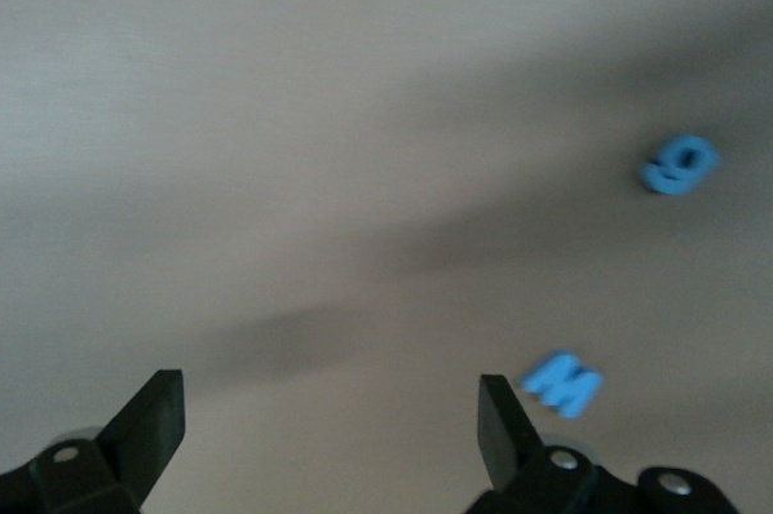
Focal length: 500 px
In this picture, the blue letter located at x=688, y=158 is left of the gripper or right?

right

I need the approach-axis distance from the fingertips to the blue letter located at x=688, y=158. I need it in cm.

10.1 cm

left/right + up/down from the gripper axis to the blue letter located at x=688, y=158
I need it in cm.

17.8 cm to the right; 8.0 cm up

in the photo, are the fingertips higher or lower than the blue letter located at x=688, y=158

lower

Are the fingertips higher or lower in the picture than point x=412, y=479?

higher

